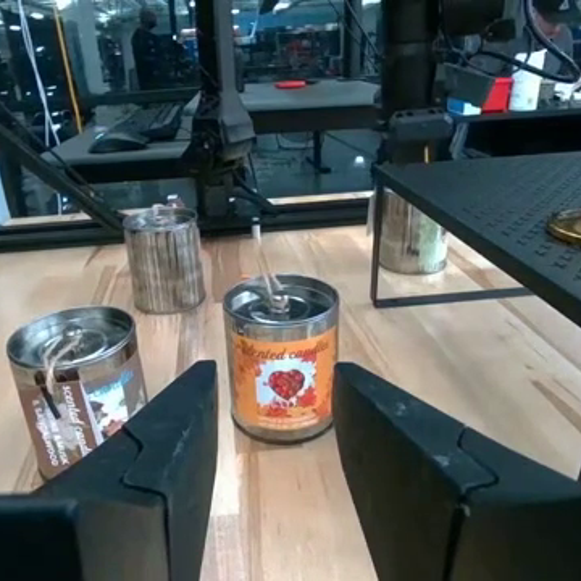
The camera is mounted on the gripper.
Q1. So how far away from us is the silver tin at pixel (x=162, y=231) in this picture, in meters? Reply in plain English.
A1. The depth of the silver tin at pixel (x=162, y=231) is 0.517 meters.

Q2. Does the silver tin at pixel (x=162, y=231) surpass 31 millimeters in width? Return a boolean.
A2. true

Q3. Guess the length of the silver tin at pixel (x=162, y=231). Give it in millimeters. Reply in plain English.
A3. The estimated length of the silver tin at pixel (x=162, y=231) is 112 millimeters.

